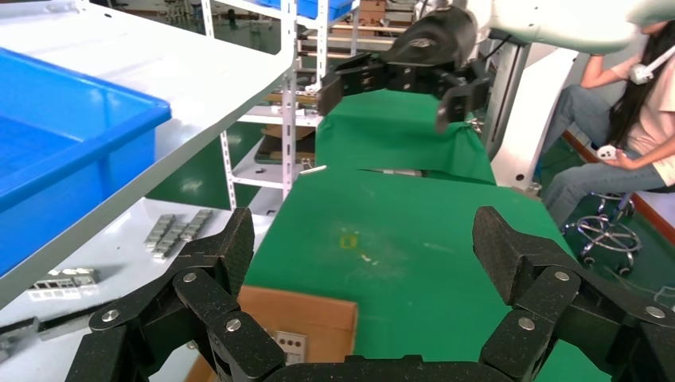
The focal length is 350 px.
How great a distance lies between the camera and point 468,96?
0.277 meters

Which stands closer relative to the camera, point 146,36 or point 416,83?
point 416,83

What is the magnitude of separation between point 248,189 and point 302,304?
5.738ft

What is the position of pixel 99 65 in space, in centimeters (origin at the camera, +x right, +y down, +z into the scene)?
(-37.7, -20.5, 54.2)

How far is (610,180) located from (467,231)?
4.038 feet

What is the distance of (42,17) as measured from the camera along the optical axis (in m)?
0.678

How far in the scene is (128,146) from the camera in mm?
302

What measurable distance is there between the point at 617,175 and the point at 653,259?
809mm

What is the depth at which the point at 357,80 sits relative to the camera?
0.341m

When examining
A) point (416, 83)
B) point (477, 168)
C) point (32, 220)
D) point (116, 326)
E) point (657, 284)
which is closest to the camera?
point (116, 326)

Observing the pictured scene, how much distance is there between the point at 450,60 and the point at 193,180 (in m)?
2.225

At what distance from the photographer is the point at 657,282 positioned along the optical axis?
1.769 meters

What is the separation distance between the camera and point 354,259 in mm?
638

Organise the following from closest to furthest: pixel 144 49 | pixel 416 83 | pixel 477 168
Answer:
pixel 416 83 → pixel 144 49 → pixel 477 168

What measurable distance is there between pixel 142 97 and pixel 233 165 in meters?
2.158

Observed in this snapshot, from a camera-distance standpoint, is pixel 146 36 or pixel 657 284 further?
pixel 657 284

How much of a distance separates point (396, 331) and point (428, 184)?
0.451 metres

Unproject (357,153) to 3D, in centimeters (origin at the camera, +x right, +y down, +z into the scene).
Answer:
(7.5, -16.7, 140.2)

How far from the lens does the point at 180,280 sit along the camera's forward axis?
107mm

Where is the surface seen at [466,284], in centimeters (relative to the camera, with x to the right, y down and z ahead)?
(22.0, 15.4, 59.7)

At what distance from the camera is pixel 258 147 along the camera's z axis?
1970 mm

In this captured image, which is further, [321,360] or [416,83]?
[321,360]

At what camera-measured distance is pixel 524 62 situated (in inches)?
65.09
